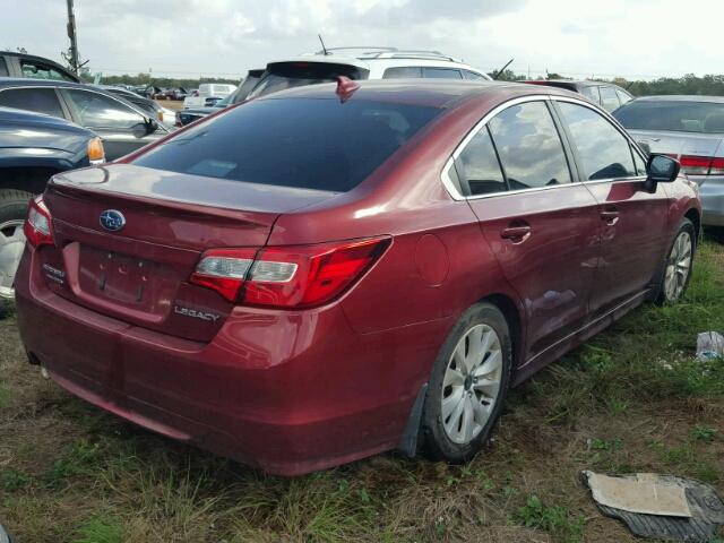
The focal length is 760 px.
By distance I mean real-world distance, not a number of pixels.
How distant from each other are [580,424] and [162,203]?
2121mm

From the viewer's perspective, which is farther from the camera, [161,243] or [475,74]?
[475,74]

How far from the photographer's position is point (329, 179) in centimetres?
272

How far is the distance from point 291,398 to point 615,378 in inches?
85.4

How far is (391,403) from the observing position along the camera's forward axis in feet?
8.38

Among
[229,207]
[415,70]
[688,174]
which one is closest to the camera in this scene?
[229,207]

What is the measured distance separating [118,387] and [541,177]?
2.04m

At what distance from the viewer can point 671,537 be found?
104 inches

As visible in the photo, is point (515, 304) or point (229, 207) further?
point (515, 304)

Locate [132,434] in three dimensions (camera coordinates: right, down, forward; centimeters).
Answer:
(-95, 68, 314)

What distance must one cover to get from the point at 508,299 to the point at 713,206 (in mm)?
4510

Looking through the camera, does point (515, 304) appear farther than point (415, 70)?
No

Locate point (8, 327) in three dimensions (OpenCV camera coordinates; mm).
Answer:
(-2062, 327, 4410)

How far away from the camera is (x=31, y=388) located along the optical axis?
3.61 m

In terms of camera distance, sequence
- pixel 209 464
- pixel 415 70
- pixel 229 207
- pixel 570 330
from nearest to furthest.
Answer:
pixel 229 207 → pixel 209 464 → pixel 570 330 → pixel 415 70

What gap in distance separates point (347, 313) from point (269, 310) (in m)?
0.24

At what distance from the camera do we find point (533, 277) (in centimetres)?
319

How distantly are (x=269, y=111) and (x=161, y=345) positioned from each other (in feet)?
4.59

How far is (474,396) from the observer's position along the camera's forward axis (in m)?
3.02

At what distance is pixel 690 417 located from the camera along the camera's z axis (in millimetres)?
3553

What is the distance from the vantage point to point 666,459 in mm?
3154

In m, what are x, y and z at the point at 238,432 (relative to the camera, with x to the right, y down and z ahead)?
(-0.39, 0.50, 2.36)

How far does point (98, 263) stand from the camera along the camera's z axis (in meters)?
2.65
